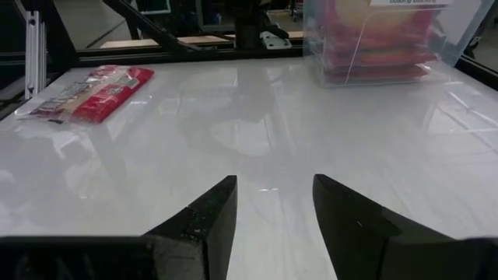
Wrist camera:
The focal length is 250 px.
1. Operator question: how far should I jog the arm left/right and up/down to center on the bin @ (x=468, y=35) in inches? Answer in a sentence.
To center the bin @ (x=468, y=35) on the tool axis, the gripper moves 11.8 inches right and 2.8 inches up.
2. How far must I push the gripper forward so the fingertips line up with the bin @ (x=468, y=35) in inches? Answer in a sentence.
Along where the gripper points, the separation between its tips and the bin @ (x=468, y=35) is 11.4 inches.
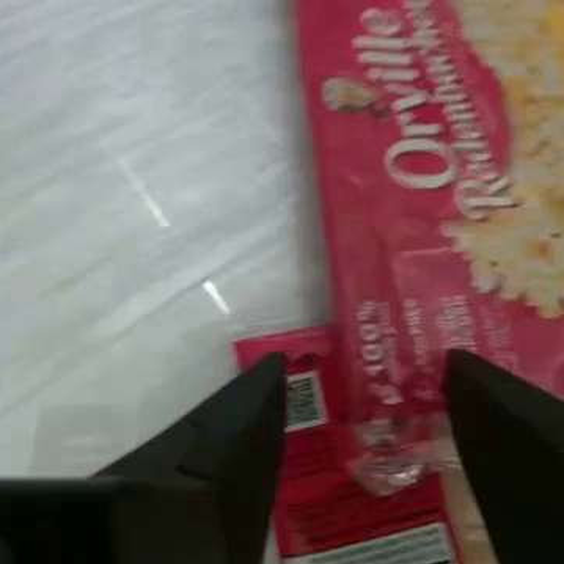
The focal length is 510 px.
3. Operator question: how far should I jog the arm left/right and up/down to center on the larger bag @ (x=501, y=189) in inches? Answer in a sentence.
To center the larger bag @ (x=501, y=189) on the tool axis, the gripper moves 1.7 inches right and 1.3 inches up.
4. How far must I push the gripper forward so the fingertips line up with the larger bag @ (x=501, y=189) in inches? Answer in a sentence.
Along where the gripper points, the separation between its tips and the larger bag @ (x=501, y=189) is 1.9 inches.
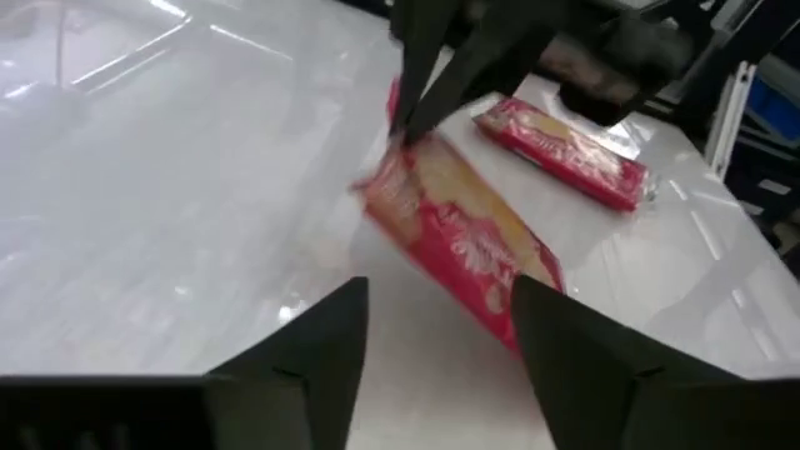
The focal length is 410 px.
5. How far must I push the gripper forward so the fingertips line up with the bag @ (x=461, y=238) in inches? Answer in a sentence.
Along where the gripper points, the separation between its tips and the bag @ (x=461, y=238) is 2.1 inches.
